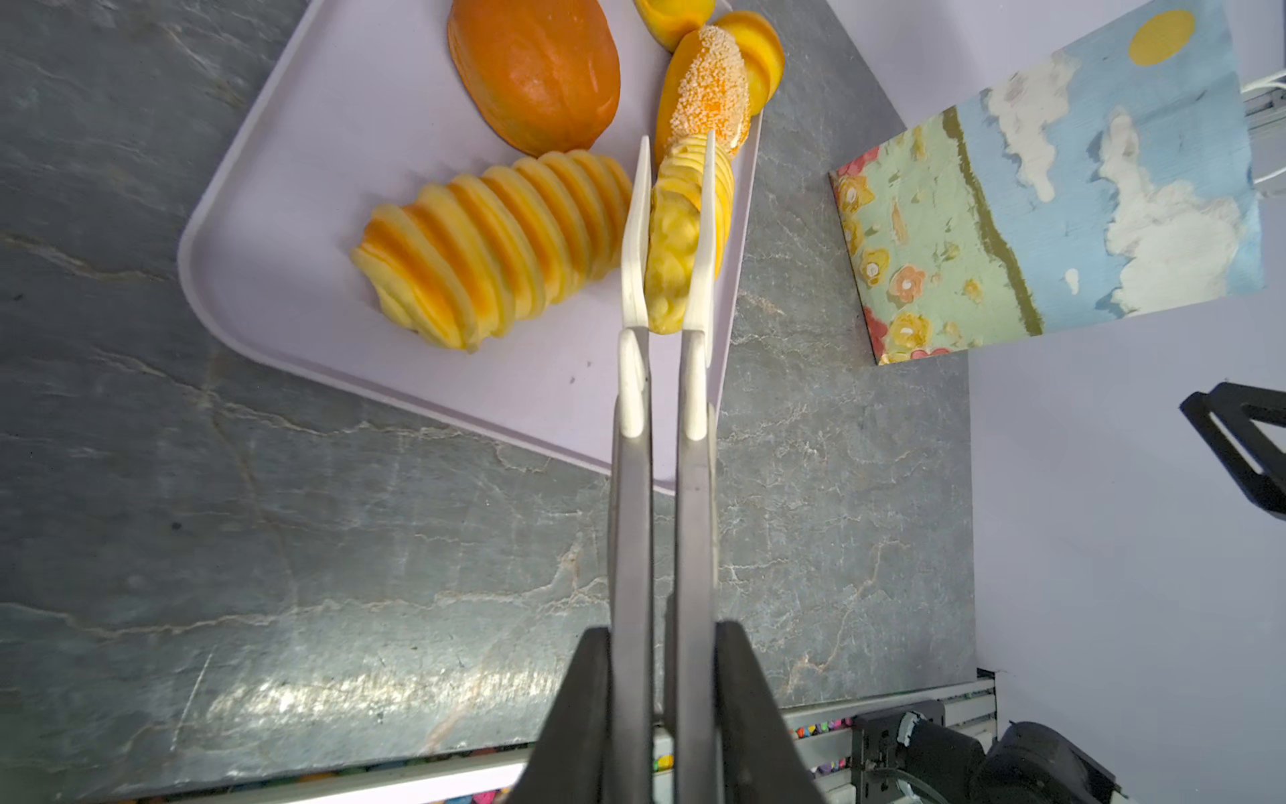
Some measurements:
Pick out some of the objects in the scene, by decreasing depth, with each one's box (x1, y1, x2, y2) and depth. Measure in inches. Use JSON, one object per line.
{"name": "yellow round pastry", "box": [715, 11, 785, 116], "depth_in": 13.4}
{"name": "colorful landscape painting", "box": [831, 0, 1263, 364], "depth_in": 13.2}
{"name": "brown bread bun", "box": [447, 0, 620, 156], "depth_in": 8.6}
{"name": "light purple tray", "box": [177, 0, 760, 492], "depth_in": 8.1}

